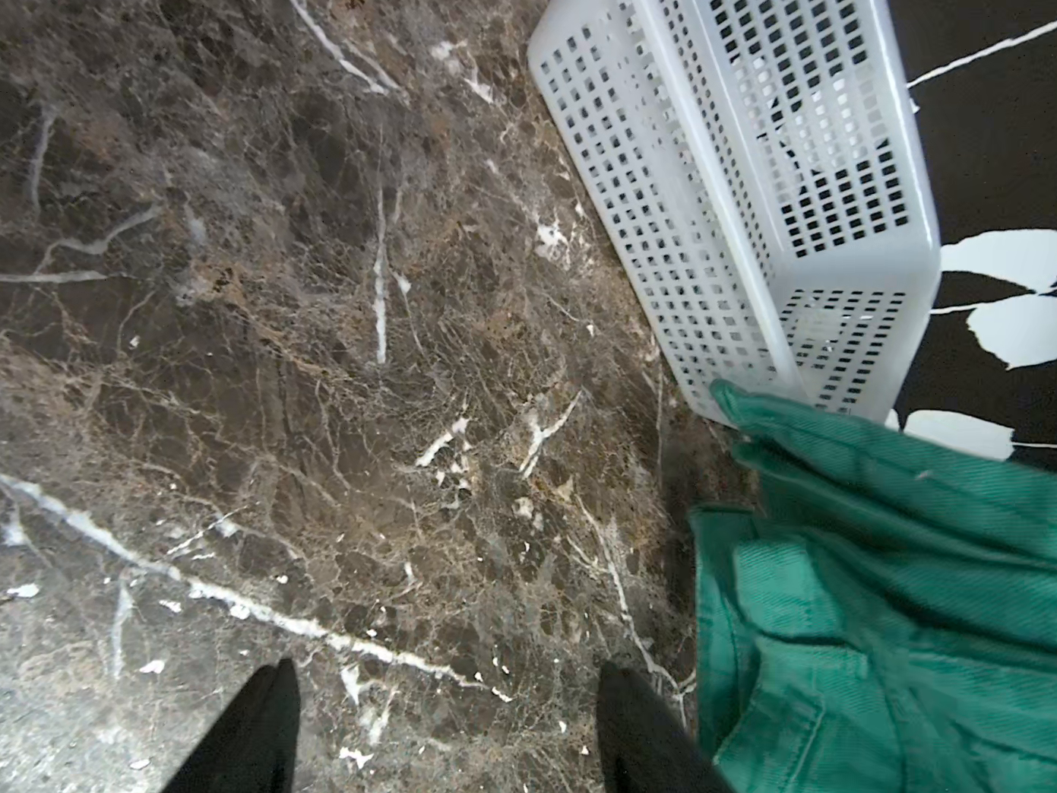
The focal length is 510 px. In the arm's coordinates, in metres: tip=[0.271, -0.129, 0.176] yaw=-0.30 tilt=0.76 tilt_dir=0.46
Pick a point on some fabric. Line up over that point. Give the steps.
Fabric: pixel (950, 610)
Spot straight below the gripper: (254, 534)
Gap right in the picture ≈ 0.255 m
Gap up in the picture ≈ -0.034 m
Picture right, in the arm's axes = (cos(yaw), sin(yaw)) = (cos(-0.30), sin(-0.30)) = (0.955, -0.296)
Picture up, in the arm's axes = (-sin(yaw), cos(yaw)) = (0.296, 0.955)
Move = gap right · picture right + gap up · picture up = 0.255 · (0.955, -0.296) + (-0.034) · (0.296, 0.955) = (0.233, -0.108) m
Target = tip + move = (0.271, -0.129) + (0.233, -0.108) = (0.504, -0.237) m
Distance to move = √(0.233² + (-0.108)²) = 0.257 m
Lined up already (within 0.02 m)? 0.257 ≥ 0.02, so no
